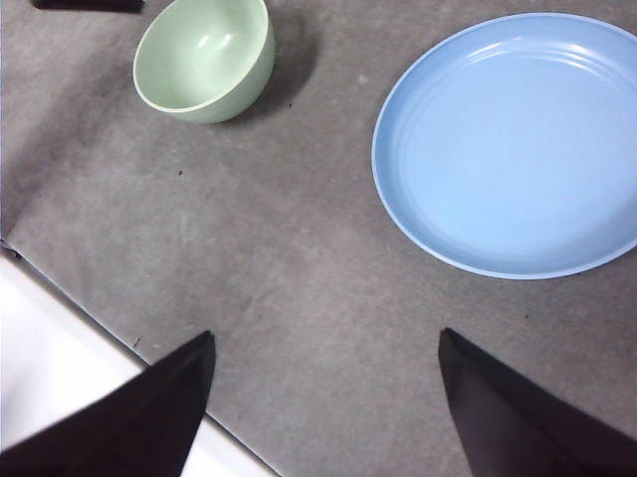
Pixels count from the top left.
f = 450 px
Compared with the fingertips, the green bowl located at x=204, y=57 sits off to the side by 12.3 cm left.
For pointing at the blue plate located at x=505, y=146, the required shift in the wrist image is up.
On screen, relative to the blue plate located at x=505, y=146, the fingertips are lower.
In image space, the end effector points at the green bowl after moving up.
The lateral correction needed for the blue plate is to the right.
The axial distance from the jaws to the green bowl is 38.4 cm.
